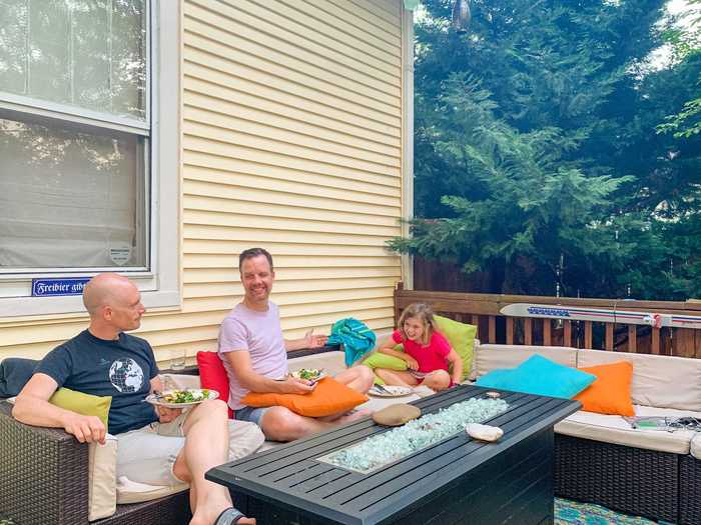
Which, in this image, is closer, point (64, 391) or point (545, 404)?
point (64, 391)

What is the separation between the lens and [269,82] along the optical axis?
156 inches

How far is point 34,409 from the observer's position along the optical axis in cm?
207

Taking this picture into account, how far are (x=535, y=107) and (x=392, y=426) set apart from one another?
5073 mm

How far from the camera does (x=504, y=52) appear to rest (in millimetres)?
6746

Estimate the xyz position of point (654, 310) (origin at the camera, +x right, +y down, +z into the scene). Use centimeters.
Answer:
(210, 33, 395)

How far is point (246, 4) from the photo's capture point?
12.4ft

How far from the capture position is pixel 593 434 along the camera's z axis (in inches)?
123

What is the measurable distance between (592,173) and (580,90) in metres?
0.89

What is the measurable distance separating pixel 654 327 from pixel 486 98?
3.20 metres

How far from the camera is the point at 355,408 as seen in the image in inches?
131

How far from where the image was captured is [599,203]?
4.48 meters

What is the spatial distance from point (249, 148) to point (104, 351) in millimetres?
1812

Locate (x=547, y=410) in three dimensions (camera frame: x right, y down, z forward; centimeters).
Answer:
(94, 71, 272)

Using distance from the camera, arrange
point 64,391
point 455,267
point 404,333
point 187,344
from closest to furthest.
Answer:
point 64,391
point 187,344
point 404,333
point 455,267

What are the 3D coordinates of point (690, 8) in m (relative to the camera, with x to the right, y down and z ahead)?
(3.70, -2.77, 6.20)

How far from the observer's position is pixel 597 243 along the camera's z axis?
474cm

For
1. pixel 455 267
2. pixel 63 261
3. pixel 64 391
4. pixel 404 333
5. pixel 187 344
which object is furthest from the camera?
pixel 455 267

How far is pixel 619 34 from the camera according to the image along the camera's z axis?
6.34m

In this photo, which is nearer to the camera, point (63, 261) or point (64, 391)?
point (64, 391)

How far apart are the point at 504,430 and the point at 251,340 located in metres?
1.48

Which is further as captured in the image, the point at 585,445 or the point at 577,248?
the point at 577,248

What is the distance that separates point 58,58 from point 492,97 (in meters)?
5.31
